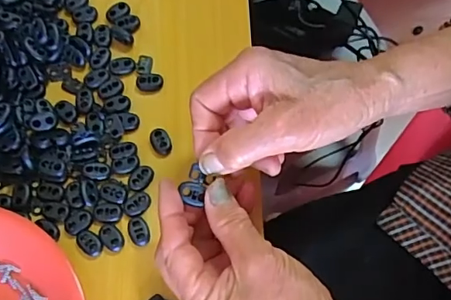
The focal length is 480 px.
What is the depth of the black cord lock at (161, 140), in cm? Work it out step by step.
Endpoints: (161, 128), (161, 156)
Actual size: about 2.2 cm
Size in the image = 156 - 128 = 28 px
Distance from the camera = focal length * actual size / size in the image = 480 * 2.2 / 28 = 37.7 cm
